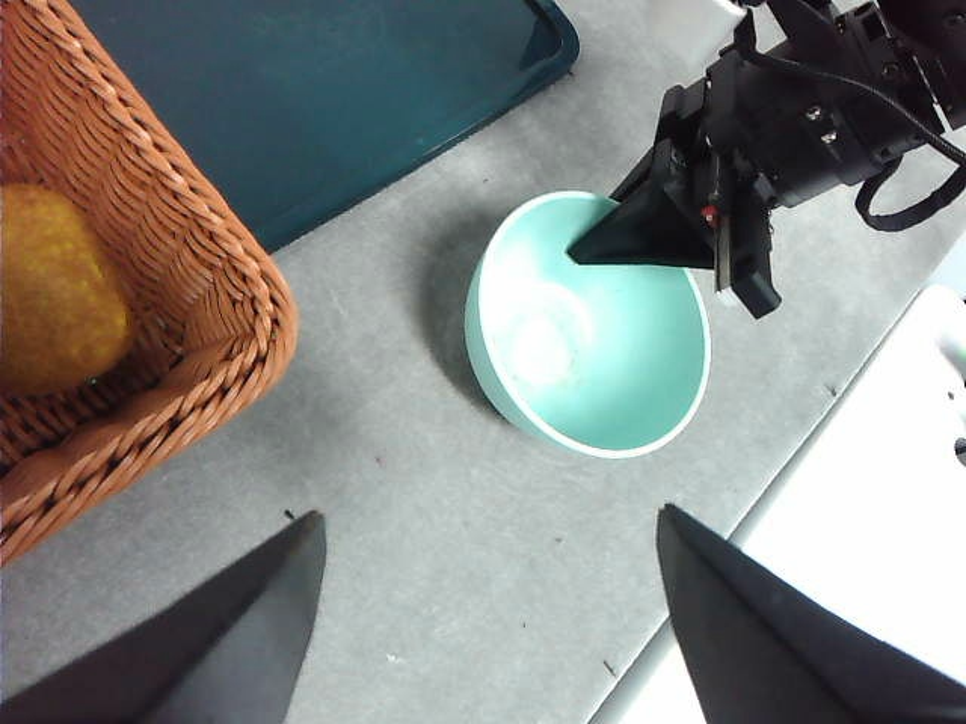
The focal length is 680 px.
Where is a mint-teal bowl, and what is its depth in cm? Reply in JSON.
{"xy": [604, 340], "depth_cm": 36.4}
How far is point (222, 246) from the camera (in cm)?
24.3
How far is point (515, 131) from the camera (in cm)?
38.4
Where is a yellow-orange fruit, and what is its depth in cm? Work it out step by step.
Position in the image: (53, 294)
Edge pixels: (66, 198), (66, 389)
Apparent size = 389 − 198 = 191 px
True size ≈ 6.6 cm
Depth = focal length × true size ÷ apparent size = 680 × 6.6 ÷ 191 = 23.5 cm
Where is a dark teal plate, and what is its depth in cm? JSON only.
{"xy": [334, 91], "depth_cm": 34.3}
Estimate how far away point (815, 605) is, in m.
0.087
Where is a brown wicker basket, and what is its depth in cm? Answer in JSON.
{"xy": [198, 334], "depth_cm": 26.2}
